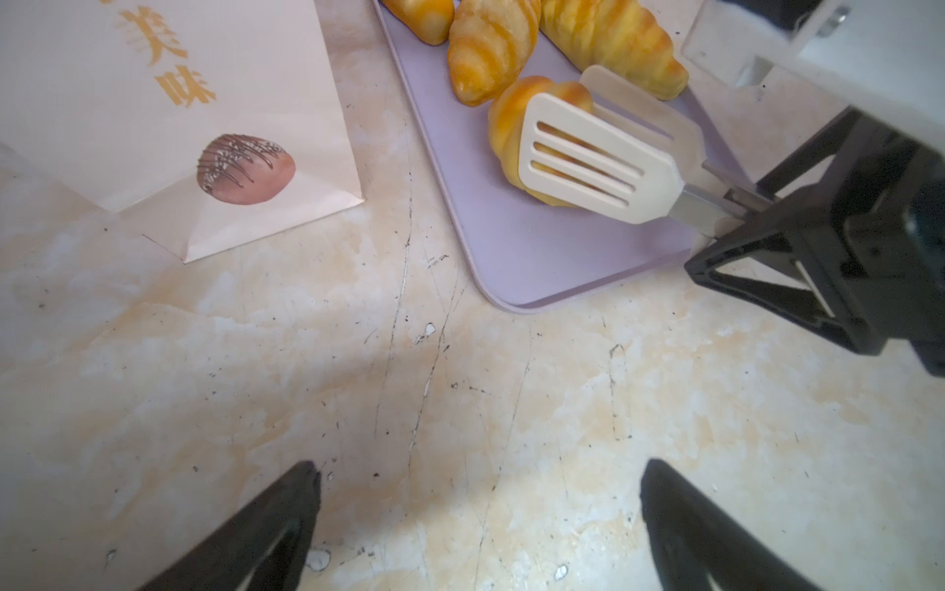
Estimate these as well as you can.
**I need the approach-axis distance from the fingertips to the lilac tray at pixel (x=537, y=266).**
About 0.154 m

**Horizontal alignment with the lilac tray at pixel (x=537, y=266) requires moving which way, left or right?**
Right

